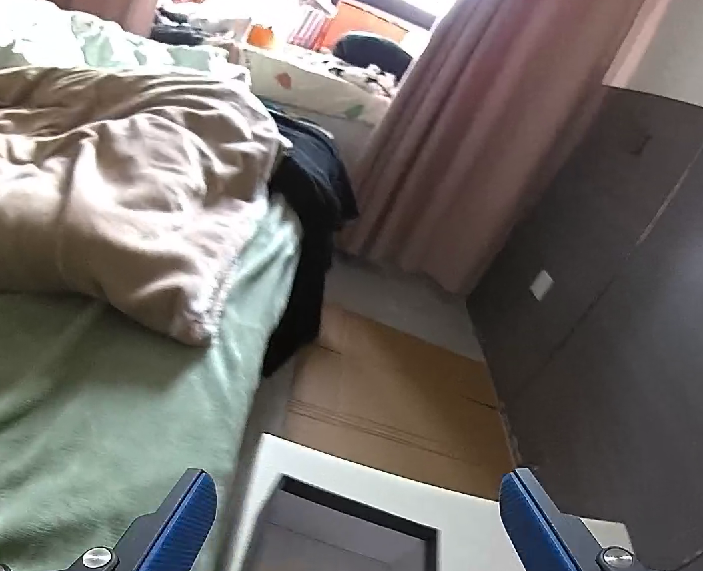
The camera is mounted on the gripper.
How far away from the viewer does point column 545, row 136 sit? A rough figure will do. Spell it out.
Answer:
one hundred thirty-four centimetres
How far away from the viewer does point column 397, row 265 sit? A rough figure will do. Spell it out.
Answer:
one hundred sixty-nine centimetres
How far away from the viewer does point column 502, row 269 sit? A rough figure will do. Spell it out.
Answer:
one hundred fifty-nine centimetres
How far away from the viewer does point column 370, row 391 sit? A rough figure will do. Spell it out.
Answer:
one hundred six centimetres
